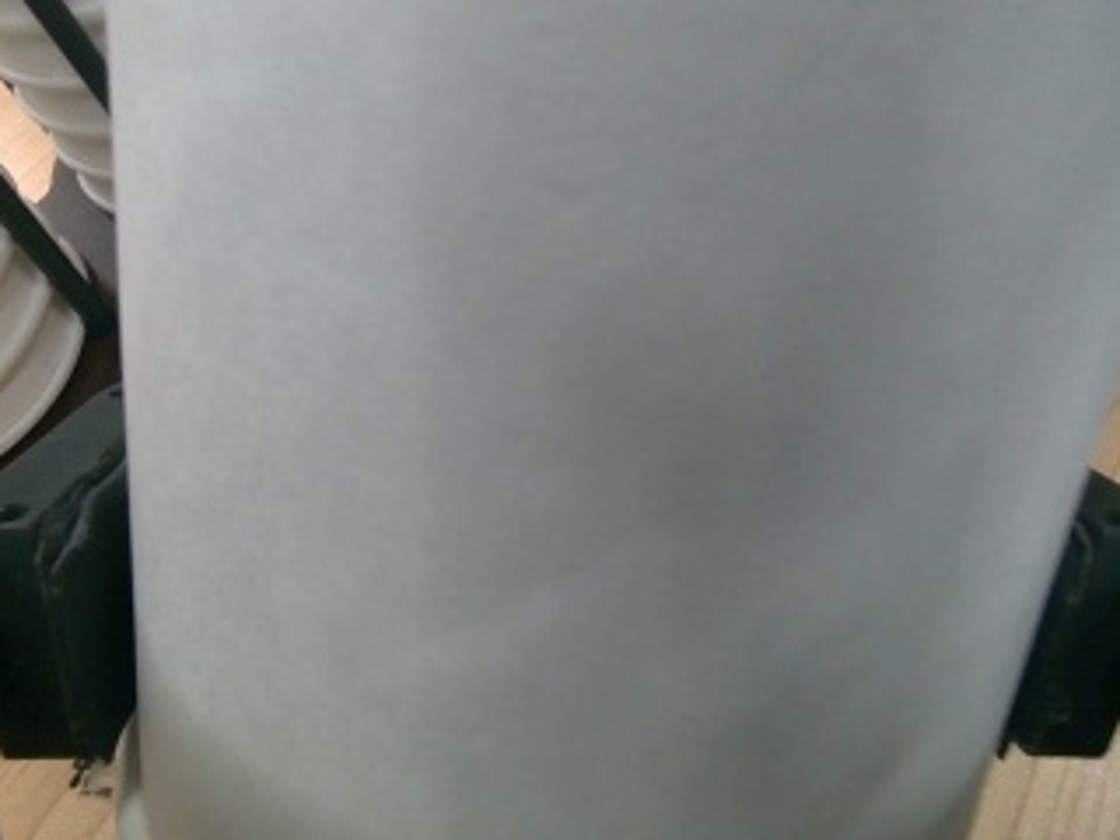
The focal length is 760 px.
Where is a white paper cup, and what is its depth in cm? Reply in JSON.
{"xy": [610, 351], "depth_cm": 4.5}
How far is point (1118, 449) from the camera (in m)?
0.15
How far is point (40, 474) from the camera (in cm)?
7.3
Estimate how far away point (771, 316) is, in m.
0.04
